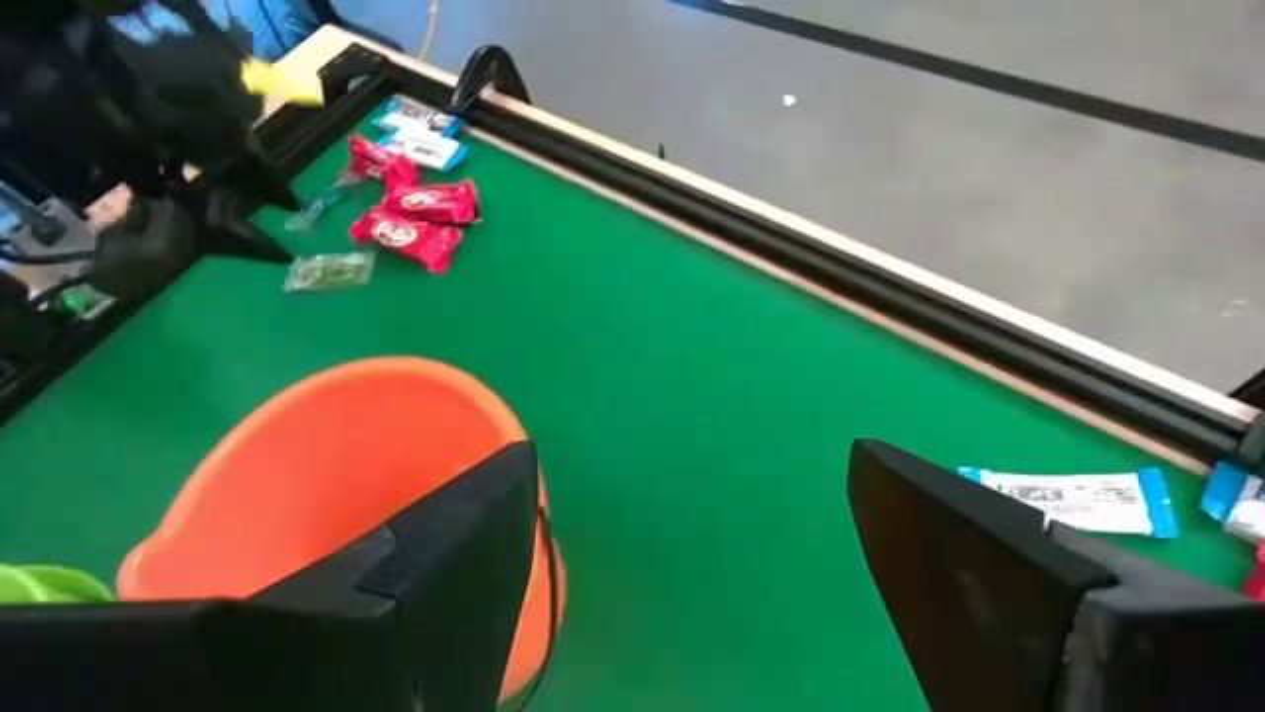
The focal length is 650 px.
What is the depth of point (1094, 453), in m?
0.340
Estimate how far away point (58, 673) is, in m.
0.036
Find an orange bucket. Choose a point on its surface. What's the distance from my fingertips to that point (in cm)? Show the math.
Where the fingertips would meet: pixel (707, 469), depth ≈ 10.9 cm
Orange bucket: pixel (338, 475), depth ≈ 31.6 cm
Ahead = object depth − fingertip depth = 31.6 − 10.9 = 20.7 cm
Right of the fingertips ≈ -16.1 cm
Down from the fingertips ≈ 3.9 cm
Straight-line distance = √(ahead² + right² + down²) = √(20.7² + (-16.1)² + 3.9²) = 26.5 cm
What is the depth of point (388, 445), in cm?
31.7
